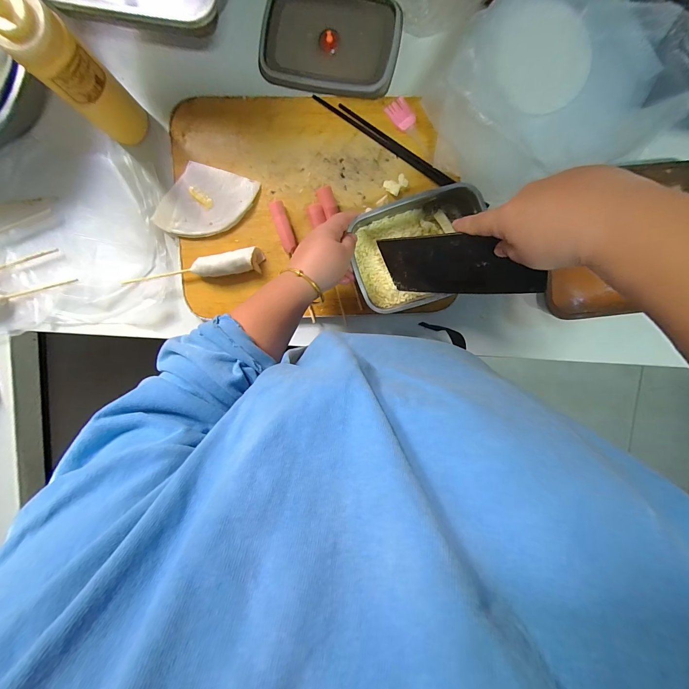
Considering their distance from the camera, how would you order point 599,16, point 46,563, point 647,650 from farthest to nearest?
point 599,16
point 46,563
point 647,650

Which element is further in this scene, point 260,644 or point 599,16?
point 599,16

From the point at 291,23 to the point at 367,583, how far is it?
2.009 feet

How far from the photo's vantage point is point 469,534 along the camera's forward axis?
15.3 centimetres

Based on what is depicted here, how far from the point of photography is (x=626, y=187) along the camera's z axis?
0.639ft

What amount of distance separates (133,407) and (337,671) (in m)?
0.210

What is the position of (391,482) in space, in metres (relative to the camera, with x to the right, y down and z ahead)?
(0.023, 0.067, 0.152)

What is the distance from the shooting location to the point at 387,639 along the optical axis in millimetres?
122

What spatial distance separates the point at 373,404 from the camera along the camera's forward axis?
189 millimetres

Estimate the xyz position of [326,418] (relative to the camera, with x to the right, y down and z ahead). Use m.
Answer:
(-0.011, 0.044, 0.185)

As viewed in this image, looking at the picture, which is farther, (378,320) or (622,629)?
(378,320)

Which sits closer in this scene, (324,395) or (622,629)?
(622,629)

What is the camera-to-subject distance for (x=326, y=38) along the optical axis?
1.348ft

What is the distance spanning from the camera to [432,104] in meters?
0.388

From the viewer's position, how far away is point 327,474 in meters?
0.167

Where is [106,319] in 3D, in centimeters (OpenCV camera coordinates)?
(-34.6, -3.6, 45.5)

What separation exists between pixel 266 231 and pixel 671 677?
18.73 inches

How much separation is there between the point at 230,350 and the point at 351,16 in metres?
0.478

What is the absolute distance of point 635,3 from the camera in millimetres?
369

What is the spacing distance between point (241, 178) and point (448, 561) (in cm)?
46.8

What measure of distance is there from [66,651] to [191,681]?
45mm

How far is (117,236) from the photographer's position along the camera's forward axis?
43.5 centimetres

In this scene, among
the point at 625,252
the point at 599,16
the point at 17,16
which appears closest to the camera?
the point at 625,252
